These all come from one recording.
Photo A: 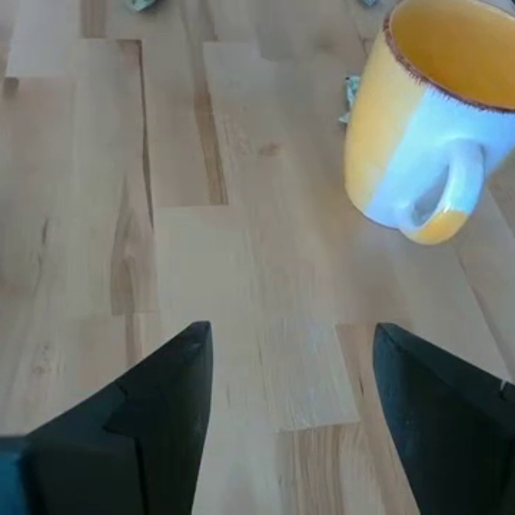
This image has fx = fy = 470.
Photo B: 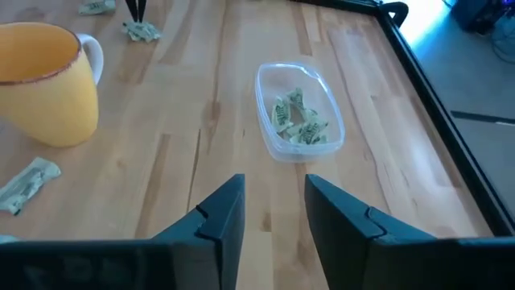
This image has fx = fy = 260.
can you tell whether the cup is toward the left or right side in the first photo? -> right
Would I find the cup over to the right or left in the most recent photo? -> left
